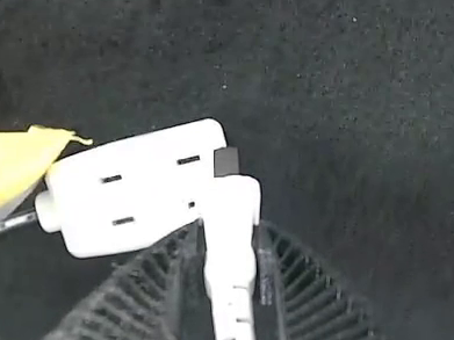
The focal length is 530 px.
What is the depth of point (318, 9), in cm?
15.2
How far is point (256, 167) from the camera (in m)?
0.156
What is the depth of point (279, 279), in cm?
10.9
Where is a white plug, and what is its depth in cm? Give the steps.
Position in the image: (230, 205)
Endpoints: (204, 275), (254, 275)
Size in pixels = 254 - 204 = 50 px
Real size ≈ 1.1 cm
Depth = focal length * real size / size in pixels = 530 * 1.1 / 50 = 11.7 cm
